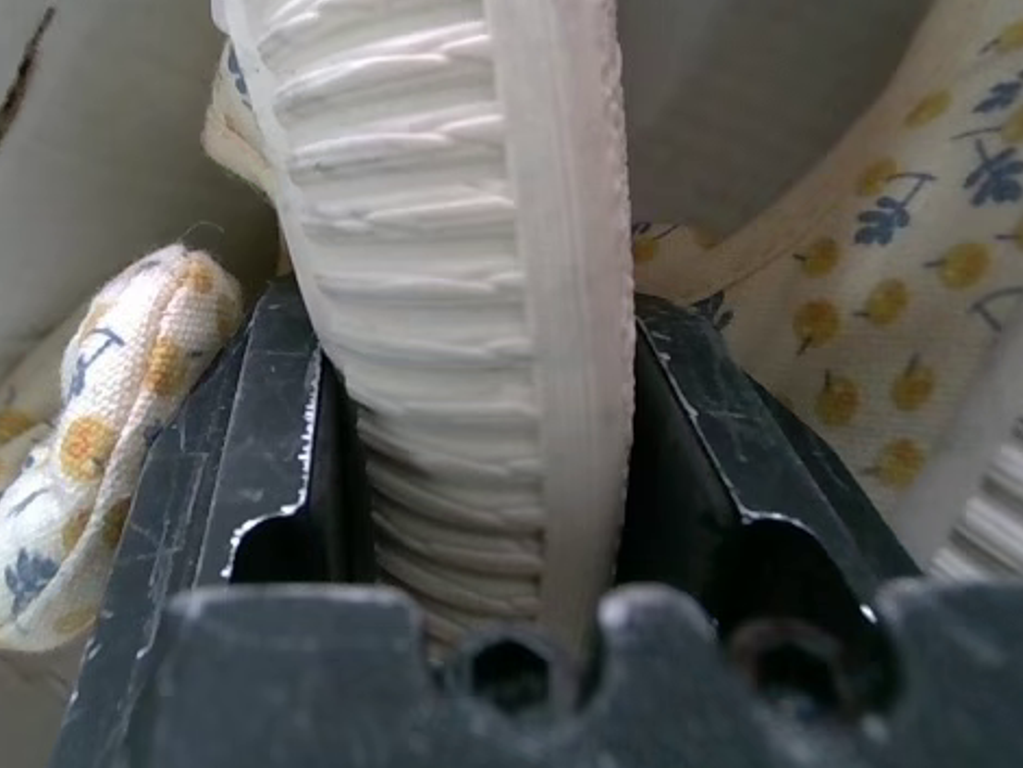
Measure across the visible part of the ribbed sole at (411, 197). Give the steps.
Real size: about 2.6 cm
Endpoints: (282, 211), (626, 174)
Apparent size = sqrt((626 - 282)^2 + (211 - 174)^2) = 346 px
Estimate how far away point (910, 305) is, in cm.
8.0
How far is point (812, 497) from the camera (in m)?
0.058
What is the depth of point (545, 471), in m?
0.062
